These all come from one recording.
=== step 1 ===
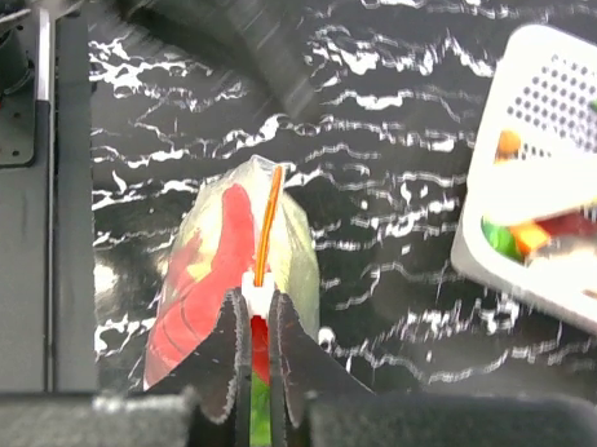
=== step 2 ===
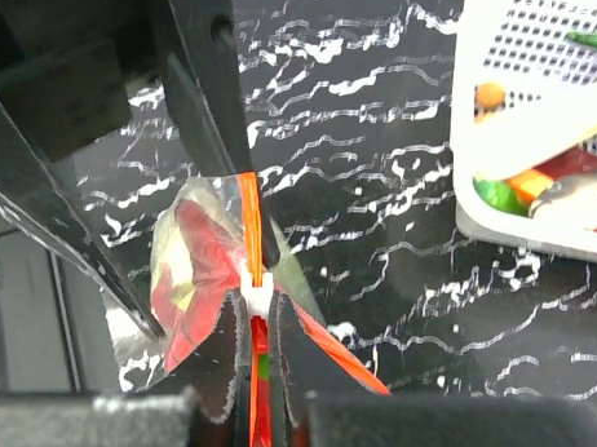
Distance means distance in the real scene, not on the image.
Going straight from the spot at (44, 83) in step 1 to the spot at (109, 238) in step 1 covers 17.1cm.
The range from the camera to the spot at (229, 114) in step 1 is 51.2cm.
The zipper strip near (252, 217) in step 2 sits 15.4cm from the camera.
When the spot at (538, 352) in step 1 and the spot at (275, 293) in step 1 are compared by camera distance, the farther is the spot at (538, 352) in step 1.
